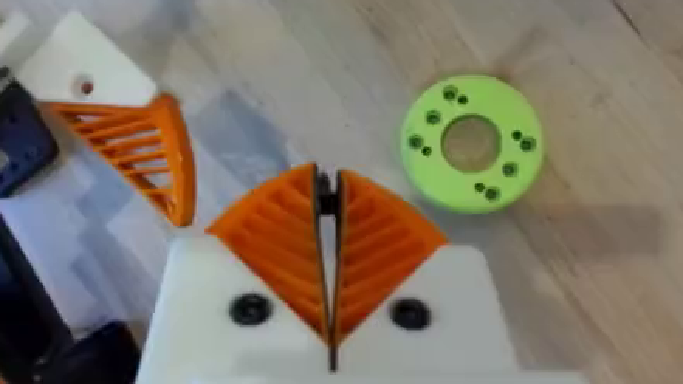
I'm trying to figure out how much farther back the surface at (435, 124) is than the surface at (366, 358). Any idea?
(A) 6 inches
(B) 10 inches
(B) 10 inches
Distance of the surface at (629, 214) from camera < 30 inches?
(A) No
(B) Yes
(B) Yes
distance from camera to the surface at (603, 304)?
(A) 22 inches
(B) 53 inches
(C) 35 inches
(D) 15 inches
(D) 15 inches
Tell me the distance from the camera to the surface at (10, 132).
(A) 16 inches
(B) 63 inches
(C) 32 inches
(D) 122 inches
(A) 16 inches
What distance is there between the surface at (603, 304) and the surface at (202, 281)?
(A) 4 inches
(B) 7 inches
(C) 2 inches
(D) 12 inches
(D) 12 inches
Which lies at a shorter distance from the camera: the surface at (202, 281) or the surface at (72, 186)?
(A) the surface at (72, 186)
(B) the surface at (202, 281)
(B) the surface at (202, 281)
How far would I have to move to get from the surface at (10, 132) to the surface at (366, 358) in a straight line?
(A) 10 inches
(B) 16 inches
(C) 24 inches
(B) 16 inches
